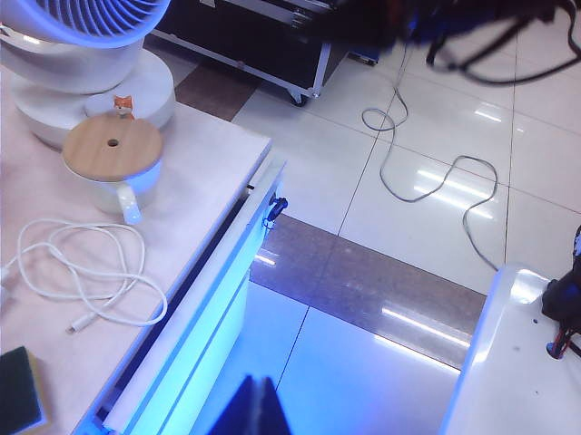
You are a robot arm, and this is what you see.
<question>What is the depth gap between the gripper fingertips and the sponge, along the approach direction only?</question>
<answer>14.8 cm.</answer>
<question>how much to move the arm left or right and up or down so it lines up with the sponge</question>
<answer>Just 21.7 cm to the left and 22.5 cm down.</answer>
